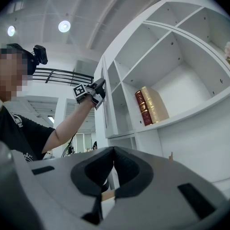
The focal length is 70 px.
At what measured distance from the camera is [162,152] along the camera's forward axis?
355mm

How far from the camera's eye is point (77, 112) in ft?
0.985

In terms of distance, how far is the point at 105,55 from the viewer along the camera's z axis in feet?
4.718

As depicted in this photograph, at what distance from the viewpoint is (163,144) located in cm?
36.6

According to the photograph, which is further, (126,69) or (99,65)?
(99,65)

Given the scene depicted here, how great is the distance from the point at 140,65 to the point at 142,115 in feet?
0.884

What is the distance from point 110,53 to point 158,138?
1.737 m

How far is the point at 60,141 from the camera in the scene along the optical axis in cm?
27.2

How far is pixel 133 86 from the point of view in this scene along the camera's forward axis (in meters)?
0.445

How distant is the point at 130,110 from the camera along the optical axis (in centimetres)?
33.0

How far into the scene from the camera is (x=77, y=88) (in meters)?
0.301

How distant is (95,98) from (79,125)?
0.162 metres

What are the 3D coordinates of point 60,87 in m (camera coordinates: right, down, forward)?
(-1.502, -0.748, 1.487)

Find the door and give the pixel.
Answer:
(104, 103)

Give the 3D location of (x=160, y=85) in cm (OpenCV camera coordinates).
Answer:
(32.1, -20.2, 40.5)

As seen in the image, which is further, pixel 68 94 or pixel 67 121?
pixel 68 94

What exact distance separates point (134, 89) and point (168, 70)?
0.270 m

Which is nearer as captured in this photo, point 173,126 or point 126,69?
point 173,126
